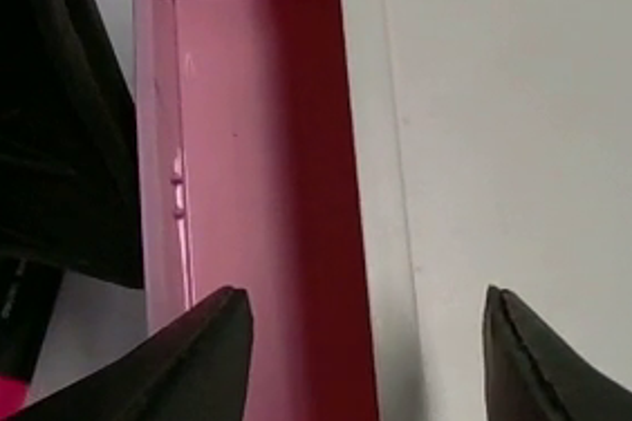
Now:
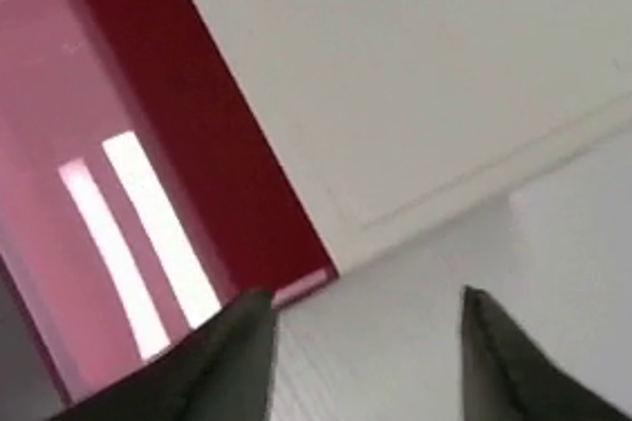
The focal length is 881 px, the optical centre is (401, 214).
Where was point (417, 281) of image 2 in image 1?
out of view
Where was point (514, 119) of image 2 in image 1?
out of view
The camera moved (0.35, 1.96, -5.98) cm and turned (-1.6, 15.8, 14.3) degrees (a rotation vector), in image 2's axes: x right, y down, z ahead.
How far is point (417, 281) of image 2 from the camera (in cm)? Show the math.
In image 1: out of view, so can't triangulate
Depth by eye ≈ 43.9 cm
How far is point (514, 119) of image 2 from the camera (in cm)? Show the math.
In image 1: out of view, so can't triangulate
Depth by eye ≈ 28.8 cm
